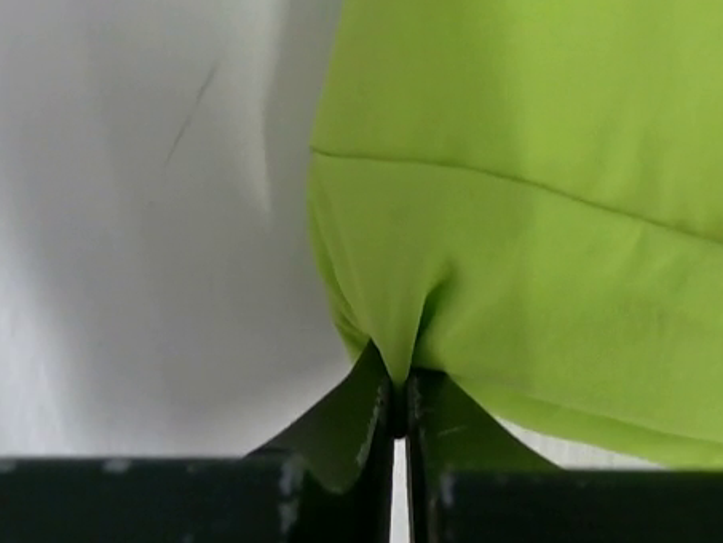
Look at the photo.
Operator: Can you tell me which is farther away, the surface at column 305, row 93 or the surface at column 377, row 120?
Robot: The surface at column 305, row 93
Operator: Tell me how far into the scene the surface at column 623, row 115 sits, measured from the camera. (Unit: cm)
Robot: 14.8 centimeters
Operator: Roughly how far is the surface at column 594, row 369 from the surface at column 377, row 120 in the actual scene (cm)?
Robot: 8.5 centimeters
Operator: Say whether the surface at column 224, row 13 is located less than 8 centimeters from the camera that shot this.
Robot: No
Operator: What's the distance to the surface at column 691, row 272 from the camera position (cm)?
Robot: 15.9 centimeters
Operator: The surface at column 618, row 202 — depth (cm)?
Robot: 15.3 centimeters
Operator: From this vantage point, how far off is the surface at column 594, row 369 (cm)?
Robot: 16.0 centimeters
